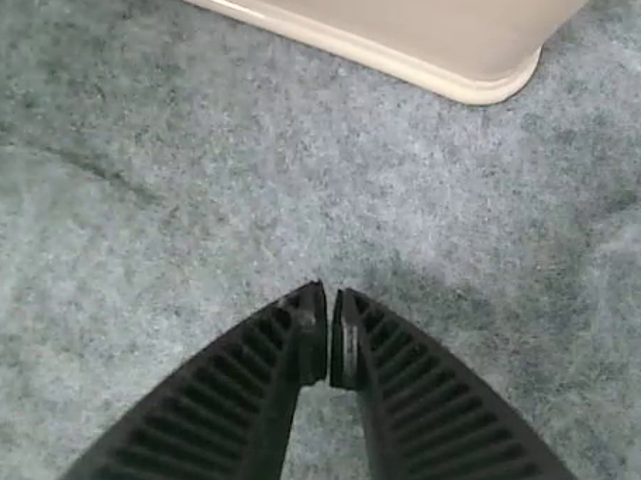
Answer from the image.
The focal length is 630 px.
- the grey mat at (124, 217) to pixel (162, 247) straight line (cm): 1.1
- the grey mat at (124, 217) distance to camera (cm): 15.5
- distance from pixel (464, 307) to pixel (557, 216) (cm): 3.6
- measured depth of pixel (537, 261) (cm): 16.1
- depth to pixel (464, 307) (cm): 15.8
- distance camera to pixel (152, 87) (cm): 16.2
